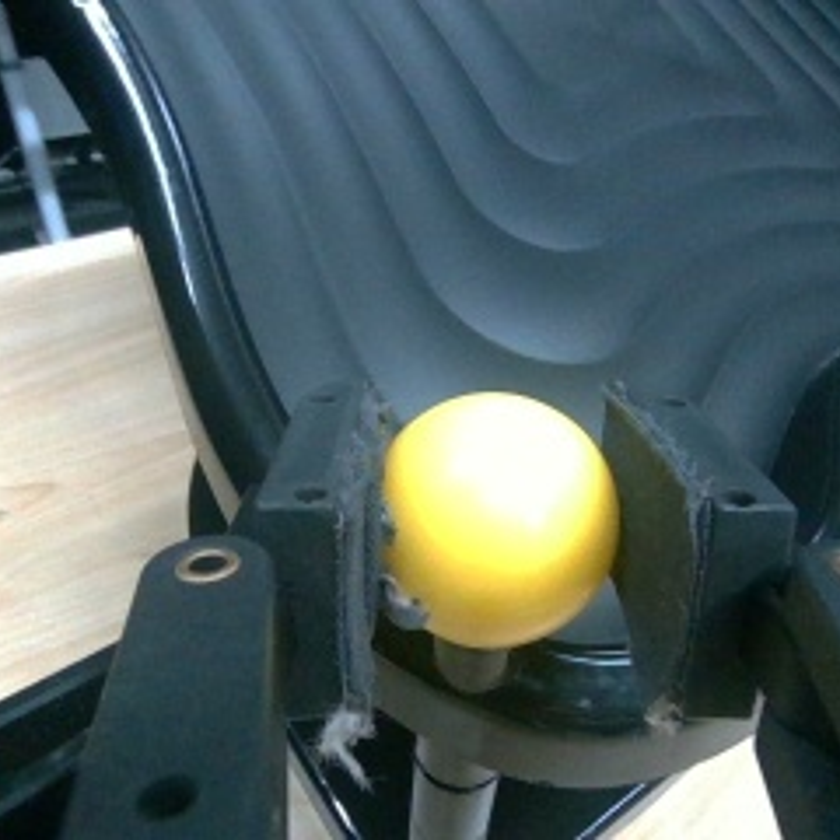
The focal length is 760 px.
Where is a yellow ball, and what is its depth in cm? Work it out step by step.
Position in the image: (495, 516)
Opposite edges: (500, 393), (500, 649)
Size in the image = 649 − 393 = 256 px
True size ≈ 3.1 cm
Depth = focal length × true size / size in the image = 760 × 3.1 / 256 = 9.2 cm
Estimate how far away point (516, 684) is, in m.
0.100
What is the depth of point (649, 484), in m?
0.086
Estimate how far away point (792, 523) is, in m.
0.074
